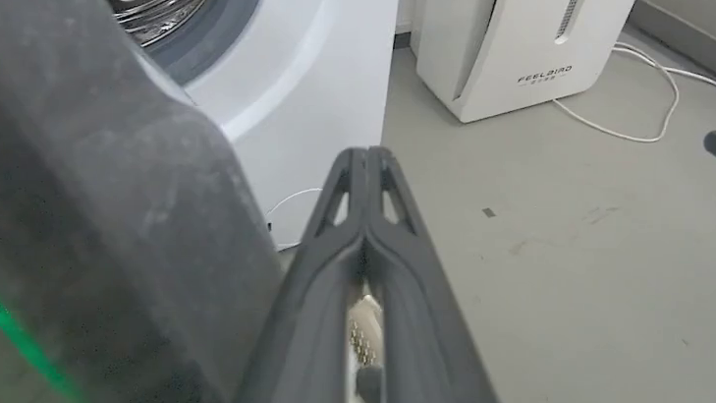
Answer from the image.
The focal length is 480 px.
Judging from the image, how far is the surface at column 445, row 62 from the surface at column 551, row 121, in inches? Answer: About 10.8 inches, straight-line.
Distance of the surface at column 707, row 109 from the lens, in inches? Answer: Roughly 42.6 inches.
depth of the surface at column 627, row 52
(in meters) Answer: The camera is 1.237 meters from the surface at column 627, row 52.
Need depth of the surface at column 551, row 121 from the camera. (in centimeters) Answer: I'd say 102.5 centimeters.
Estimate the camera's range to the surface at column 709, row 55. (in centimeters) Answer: Estimated at 114.0 centimeters.
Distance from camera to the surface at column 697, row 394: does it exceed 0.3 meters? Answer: yep
